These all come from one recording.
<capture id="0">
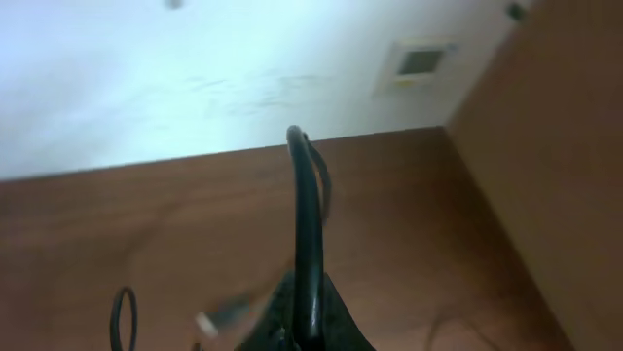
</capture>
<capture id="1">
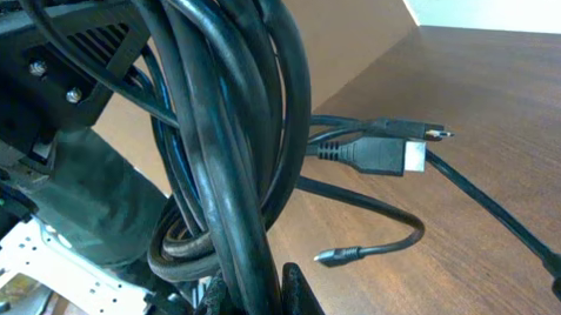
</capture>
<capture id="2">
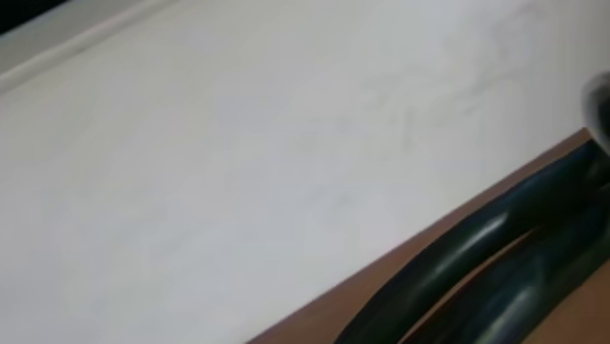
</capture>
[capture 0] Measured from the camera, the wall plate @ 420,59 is 591 millimetres away.
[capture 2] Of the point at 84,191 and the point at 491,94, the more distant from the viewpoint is the point at 491,94.
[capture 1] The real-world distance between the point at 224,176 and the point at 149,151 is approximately 965 millimetres.
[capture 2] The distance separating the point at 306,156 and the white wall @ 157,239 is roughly 167 millimetres.
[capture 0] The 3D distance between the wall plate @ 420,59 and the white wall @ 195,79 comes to 406 millimetres.
